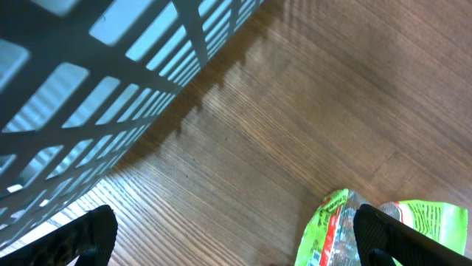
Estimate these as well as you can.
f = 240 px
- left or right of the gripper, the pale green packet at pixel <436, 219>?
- Right
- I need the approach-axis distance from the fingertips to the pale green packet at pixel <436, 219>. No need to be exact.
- 5 in
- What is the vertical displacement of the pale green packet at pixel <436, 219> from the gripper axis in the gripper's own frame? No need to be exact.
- Down: 5 in
